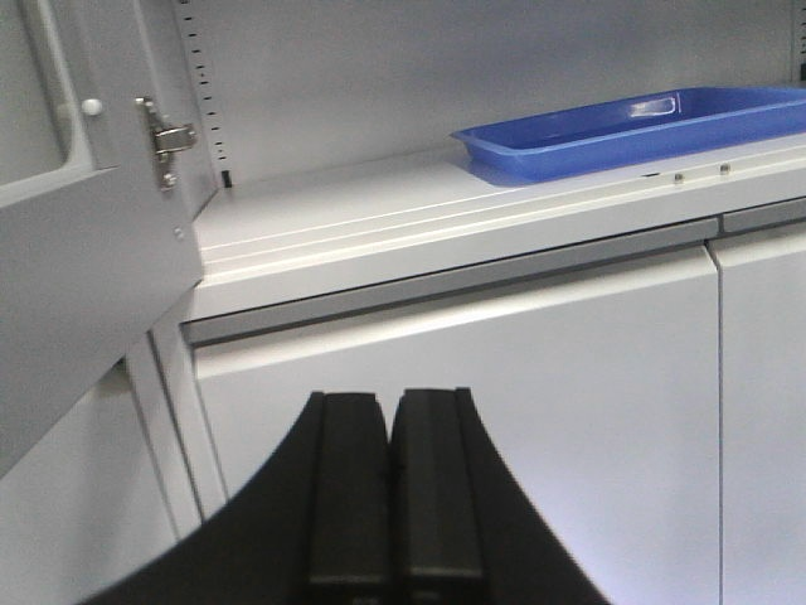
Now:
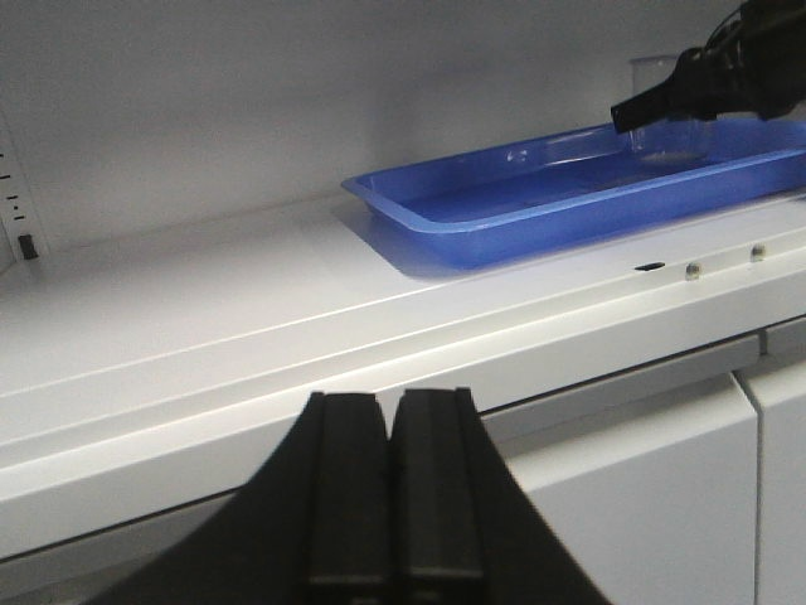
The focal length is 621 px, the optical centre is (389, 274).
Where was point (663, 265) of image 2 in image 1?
[659, 174]
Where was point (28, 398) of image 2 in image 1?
[279, 238]
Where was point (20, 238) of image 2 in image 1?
[222, 173]
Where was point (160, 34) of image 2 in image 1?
[323, 26]
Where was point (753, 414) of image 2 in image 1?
[715, 270]
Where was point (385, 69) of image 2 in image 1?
[487, 50]
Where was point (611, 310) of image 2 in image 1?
[620, 198]
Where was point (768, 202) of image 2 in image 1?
[754, 142]
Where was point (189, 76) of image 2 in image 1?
[342, 56]
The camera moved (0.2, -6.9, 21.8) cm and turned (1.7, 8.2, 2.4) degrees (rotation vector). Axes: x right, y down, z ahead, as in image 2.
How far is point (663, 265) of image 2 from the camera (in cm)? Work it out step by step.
In image 1: (659, 174)
Lens distortion: small
With the camera's turn undone = (659, 174) rotated by (-1.7, -8.2, -2.4) degrees = (554, 188)
Parallax in x = 554 - 663 = -109 px
Pixels from centre = 554 - 389 = 165 px
Depth = (focal length * move right - pixels from centre * move ahead) / parallax = (621 * 0.2 - 165 * 21.8) / (-109) = (124.2 - 3597) / (-109) = -3472.8 / (-109) = 31.9 cm
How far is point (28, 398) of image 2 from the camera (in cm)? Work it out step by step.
In image 1: (279, 238)
Lens distortion: small
With the camera's turn undone = (279, 238) rotated by (-1.7, -8.2, -2.4) degrees = (183, 262)
Parallax in x = 183 - 28 = 155 px
Pixels from centre = 183 - 389 = -206 px
Depth = (focal length * move right - pixels from centre * move ahead) / parallax = (621 * 0.2 - (-206) * 21.8) / 155 = (124.2 - (-4490.8)) / 155 = 4615 / 155 = 29.8 cm
